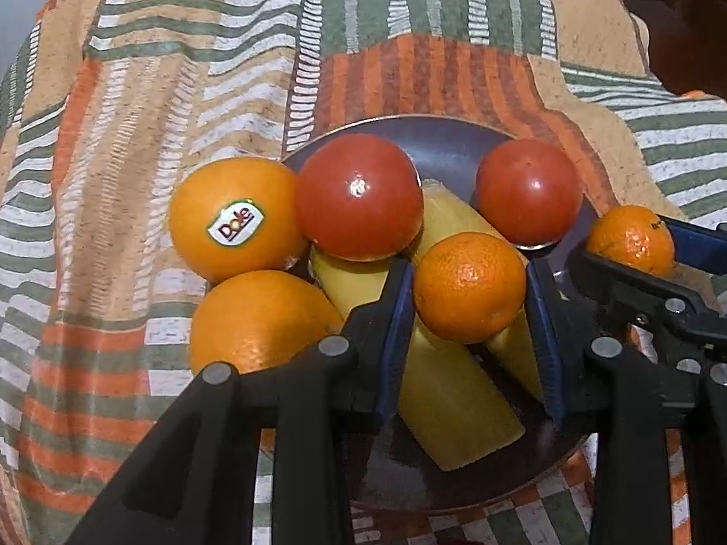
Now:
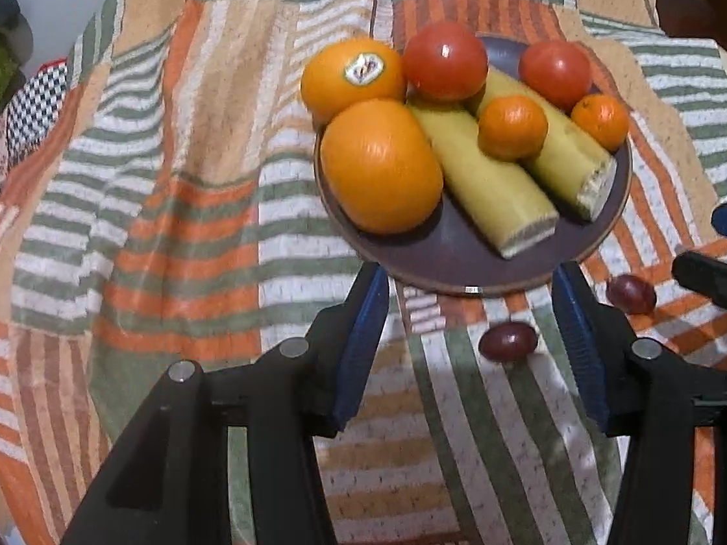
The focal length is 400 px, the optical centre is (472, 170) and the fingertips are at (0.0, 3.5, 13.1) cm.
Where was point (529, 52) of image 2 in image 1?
[493, 160]
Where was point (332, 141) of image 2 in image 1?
[196, 336]
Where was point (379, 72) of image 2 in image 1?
[255, 228]
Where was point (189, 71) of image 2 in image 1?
[75, 164]
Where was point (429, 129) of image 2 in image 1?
[341, 298]
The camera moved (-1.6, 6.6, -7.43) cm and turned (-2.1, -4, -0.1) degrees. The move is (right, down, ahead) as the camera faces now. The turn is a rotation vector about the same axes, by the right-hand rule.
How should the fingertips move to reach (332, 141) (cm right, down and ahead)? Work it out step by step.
Match in image 1: (196, 336)
Lens distortion: too large to triangulate
Depth by eye ≈ 17.6 cm
Right of the camera ≈ -6.5 cm
Down from the camera ≈ -1.3 cm
Offset = (right, down, depth) − fingertips = (-6.5, -1.3, 17.6) − (0.0, 3.5, 13.1) = (-6.5, -4.8, 4.5) cm
Between the fingers? no
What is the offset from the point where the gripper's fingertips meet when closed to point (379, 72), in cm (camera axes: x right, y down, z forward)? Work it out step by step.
Match in image 1: (255, 228)
Lens distortion: noticeable, but triangulation still works here
With the camera's turn undone = (255, 228) rotated by (2.1, 4, 0.1) degrees = (291, 211)
Shift in y = 211 − 72 = 139 px
Pixels from centre = 211 − 170 = 41 px
Depth = (focal length × move down − pixels from centre × move ahead) / shift = (400 × 6.6 − 41 × (-7.43)) / 139 = (2640 − (-304.63)) / 139 = 2944.63 / 139 = 21.2 cm
Right of the camera ≈ -5.2 cm
Down from the camera ≈ -5.4 cm
Offset = (right, down, depth) − fingertips = (-5.2, -5.4, 21.2) − (0.0, 3.5, 13.1) = (-5.2, -8.9, 8.1) cm
Between the fingers? no
